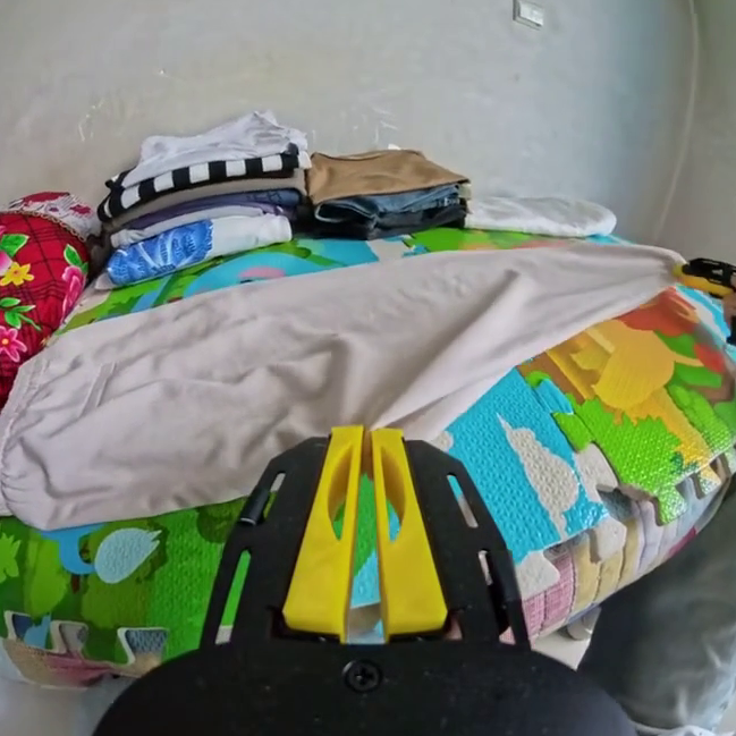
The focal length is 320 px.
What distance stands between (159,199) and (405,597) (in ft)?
2.50

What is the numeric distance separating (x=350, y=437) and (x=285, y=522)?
0.04 m

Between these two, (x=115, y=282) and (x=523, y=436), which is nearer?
(x=523, y=436)

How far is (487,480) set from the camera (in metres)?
0.24

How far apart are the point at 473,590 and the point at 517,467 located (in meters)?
0.21

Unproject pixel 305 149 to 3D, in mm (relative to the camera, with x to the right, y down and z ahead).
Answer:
(-133, -483, 614)

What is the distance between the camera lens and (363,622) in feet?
0.55

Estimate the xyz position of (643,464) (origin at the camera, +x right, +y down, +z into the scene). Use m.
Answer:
(0.268, 0.081, 0.230)

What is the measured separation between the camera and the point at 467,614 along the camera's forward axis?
0.170ft

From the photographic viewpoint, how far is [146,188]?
495 millimetres

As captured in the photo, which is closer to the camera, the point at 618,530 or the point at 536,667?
the point at 536,667

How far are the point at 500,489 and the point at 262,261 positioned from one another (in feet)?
1.89

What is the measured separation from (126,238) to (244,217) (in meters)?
0.26

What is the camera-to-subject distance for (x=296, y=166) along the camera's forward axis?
60.6cm

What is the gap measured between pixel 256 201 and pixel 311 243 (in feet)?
0.51

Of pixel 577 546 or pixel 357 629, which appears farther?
pixel 577 546

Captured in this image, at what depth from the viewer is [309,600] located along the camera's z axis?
0.184 feet

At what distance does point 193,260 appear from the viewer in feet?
2.00

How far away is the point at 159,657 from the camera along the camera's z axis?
138 millimetres

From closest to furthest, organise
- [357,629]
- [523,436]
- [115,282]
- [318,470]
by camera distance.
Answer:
[318,470] → [357,629] → [523,436] → [115,282]

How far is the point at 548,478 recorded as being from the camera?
232mm

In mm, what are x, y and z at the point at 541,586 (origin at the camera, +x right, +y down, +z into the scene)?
(129, 154, 175)

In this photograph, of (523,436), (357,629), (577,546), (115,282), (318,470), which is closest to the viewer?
(318,470)
